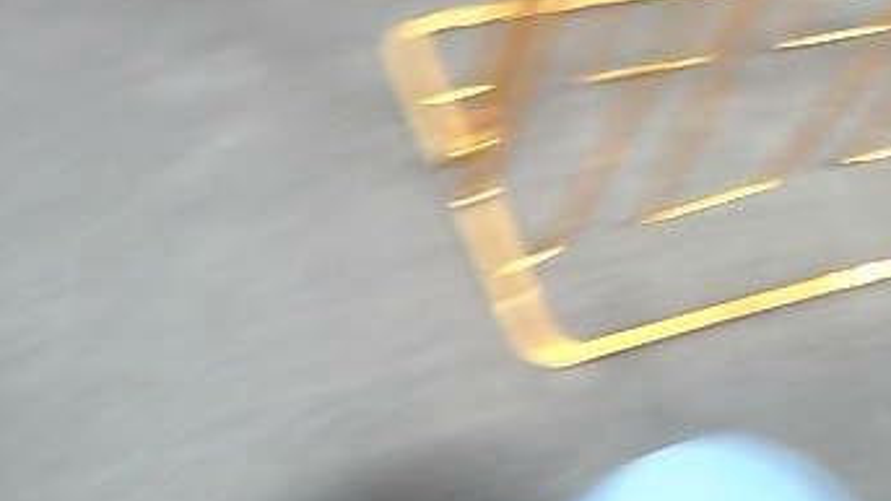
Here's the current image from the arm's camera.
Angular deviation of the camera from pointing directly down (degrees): 34°
